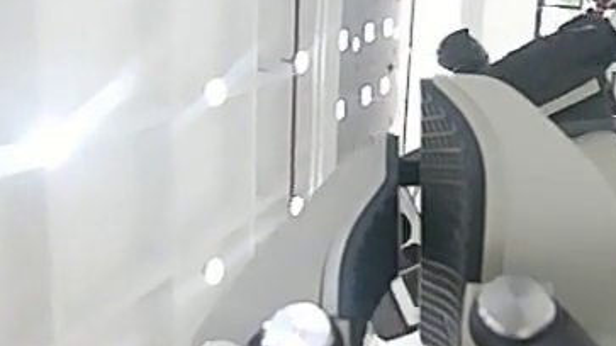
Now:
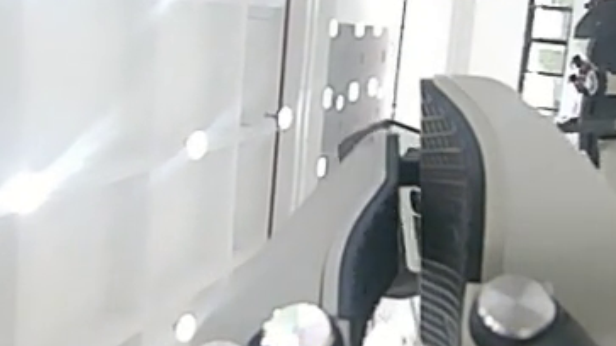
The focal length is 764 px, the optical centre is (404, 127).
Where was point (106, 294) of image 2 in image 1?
[134, 242]
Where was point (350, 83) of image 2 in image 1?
[365, 24]
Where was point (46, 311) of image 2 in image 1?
[78, 260]
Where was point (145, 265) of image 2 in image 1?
[171, 212]
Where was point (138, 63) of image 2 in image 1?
[152, 12]
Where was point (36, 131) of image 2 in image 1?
[55, 85]
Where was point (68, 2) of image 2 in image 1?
out of view
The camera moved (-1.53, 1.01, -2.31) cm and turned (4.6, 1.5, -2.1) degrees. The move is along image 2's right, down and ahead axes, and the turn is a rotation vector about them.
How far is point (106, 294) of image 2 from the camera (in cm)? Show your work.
In image 1: (134, 242)
Lens distortion: small
Corrected for the turn = (134, 242) rotated by (-4.6, -1.5, 2.1) degrees = (102, 296)
Parallax in x = 102 - 106 = -4 px, too small to triangulate
Depth: about 586.5 cm
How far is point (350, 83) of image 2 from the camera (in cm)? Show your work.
In image 1: (365, 24)
Lens distortion: small
Corrected for the turn = (365, 24) rotated by (-4.6, -1.5, 2.1) degrees = (348, 84)
Parallax in x = 348 - 350 = -2 px, too small to triangulate
Depth: about 795.5 cm
